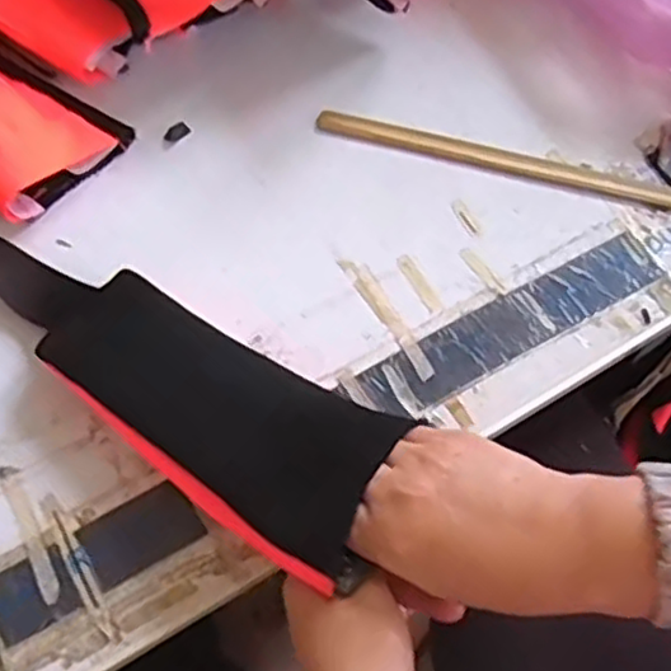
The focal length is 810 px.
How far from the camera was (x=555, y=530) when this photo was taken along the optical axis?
342 mm

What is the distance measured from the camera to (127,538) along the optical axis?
0.454 metres

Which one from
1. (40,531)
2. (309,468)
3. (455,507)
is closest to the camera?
(455,507)

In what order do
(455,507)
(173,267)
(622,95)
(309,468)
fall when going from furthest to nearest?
1. (622,95)
2. (173,267)
3. (309,468)
4. (455,507)

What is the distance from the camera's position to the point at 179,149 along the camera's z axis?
0.561 m

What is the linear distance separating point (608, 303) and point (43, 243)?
36.5cm

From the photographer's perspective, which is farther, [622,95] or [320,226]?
[622,95]

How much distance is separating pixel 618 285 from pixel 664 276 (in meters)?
0.031

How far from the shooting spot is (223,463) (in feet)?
1.402

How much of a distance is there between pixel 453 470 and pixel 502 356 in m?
0.145

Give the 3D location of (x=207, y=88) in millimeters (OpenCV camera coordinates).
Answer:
(-91, -178, 583)

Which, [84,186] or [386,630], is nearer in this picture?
[386,630]

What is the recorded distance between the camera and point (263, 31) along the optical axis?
60.8 cm

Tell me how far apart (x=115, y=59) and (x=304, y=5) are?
0.149m

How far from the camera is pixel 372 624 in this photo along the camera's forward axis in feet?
1.215

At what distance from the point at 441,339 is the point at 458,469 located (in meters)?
0.146

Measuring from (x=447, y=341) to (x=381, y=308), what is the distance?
0.047 meters

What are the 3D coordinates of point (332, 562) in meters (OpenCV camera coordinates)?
(-0.001, 0.104, 0.374)

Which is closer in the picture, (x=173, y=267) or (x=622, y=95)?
(x=173, y=267)

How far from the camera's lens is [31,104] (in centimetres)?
54.0

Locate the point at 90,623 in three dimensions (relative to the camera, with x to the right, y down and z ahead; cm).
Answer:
(-12.8, 15.1, 43.4)

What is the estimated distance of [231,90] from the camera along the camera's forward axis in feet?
1.915

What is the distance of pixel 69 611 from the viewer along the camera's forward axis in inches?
17.18
